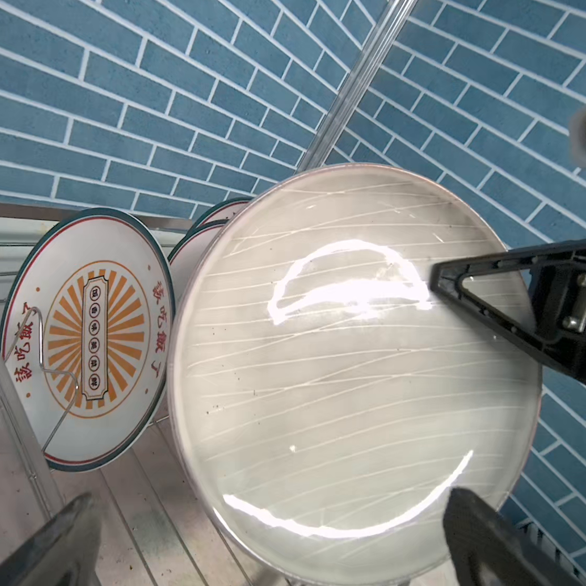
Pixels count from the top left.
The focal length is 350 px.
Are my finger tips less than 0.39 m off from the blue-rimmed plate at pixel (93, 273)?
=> yep
